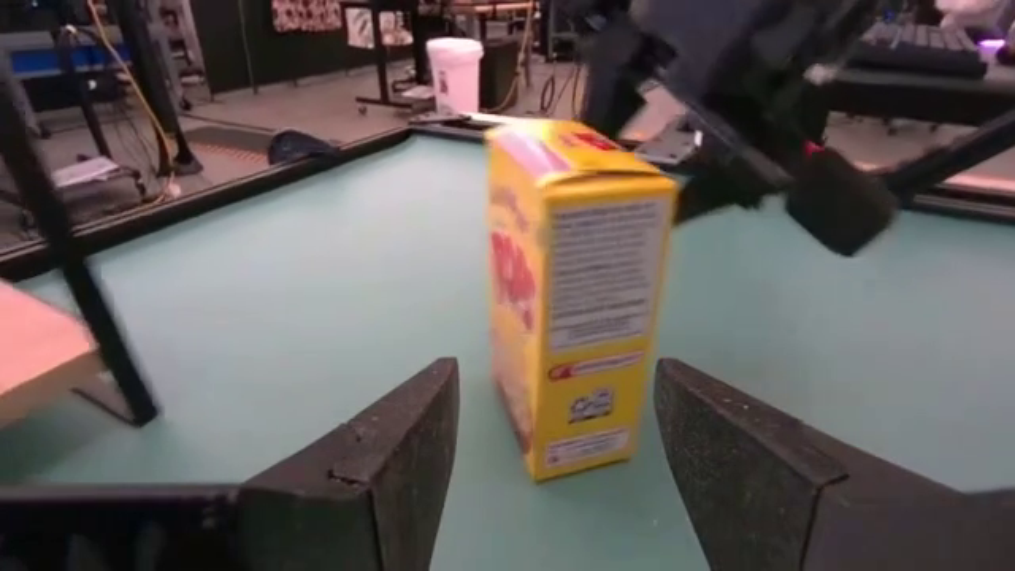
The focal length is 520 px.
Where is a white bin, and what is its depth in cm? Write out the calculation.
Pixel: (455, 53)
Edge pixels: (433, 76), (478, 76)
Apparent size = 478 - 433 = 45 px
Actual size ~ 36.5 cm
Depth = focal length * actual size / apparent size = 520 * 36.5 / 45 = 421.8 cm
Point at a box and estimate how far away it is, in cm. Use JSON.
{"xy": [582, 200], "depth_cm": 14.8}
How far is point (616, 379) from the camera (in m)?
0.18
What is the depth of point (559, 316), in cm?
16.4
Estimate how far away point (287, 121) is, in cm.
435.3
